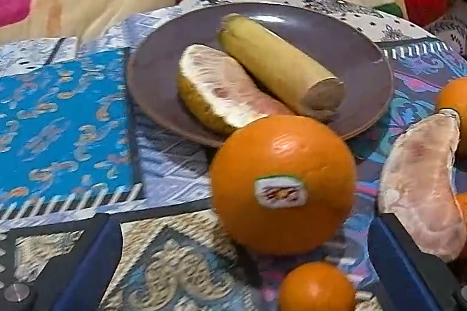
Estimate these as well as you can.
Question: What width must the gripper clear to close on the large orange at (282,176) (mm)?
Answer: About 61 millimeters.

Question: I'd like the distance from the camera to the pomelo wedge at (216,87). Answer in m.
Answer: About 0.221 meters.

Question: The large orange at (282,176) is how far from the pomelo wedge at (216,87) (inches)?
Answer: About 3.8 inches.

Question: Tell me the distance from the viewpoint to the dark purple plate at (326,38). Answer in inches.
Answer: About 12.1 inches.

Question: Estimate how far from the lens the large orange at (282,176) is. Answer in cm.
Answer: About 13.9 centimeters.

